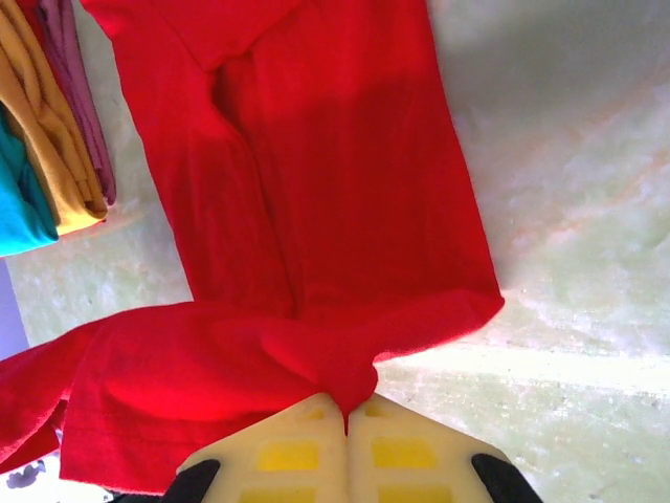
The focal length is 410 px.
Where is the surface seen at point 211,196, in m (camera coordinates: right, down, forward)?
(-0.090, -0.040, 0.290)

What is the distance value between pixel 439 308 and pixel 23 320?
0.570 metres

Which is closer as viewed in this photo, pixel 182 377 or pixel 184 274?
pixel 182 377

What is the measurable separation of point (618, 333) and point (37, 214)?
1.392ft

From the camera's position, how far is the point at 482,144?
8.04 inches

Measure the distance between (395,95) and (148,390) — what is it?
0.584 feet

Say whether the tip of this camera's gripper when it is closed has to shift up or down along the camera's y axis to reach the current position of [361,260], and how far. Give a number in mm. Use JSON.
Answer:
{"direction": "up", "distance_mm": 32}

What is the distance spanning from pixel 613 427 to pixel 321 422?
19.5 centimetres

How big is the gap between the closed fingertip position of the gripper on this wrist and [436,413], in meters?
0.178

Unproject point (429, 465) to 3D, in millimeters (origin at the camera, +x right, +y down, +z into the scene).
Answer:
(15, 34, 64)

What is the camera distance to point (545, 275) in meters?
0.201

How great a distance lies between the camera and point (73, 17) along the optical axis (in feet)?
1.136

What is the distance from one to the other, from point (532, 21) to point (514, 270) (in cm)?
11.7

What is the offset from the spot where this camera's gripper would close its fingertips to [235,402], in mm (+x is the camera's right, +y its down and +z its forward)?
(-34, 10, 32)

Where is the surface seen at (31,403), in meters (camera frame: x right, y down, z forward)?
(-0.145, 0.072, 0.191)

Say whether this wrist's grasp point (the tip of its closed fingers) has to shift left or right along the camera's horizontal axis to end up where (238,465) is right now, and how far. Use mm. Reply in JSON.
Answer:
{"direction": "left", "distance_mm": 17}

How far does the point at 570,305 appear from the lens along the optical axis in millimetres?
199

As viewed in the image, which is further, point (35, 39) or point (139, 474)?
point (35, 39)

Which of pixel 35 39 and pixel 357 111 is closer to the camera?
pixel 357 111

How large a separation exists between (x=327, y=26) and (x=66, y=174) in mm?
251

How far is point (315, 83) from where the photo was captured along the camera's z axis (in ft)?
0.766

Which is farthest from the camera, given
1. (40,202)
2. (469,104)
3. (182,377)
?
(40,202)

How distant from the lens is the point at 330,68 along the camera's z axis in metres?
0.227

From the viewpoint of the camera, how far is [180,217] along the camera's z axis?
0.310 m

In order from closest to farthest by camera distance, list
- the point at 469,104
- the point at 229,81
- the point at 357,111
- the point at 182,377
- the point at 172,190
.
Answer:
the point at 182,377 < the point at 469,104 < the point at 357,111 < the point at 229,81 < the point at 172,190

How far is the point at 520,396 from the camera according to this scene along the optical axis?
0.722 feet

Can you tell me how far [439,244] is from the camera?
0.218 m
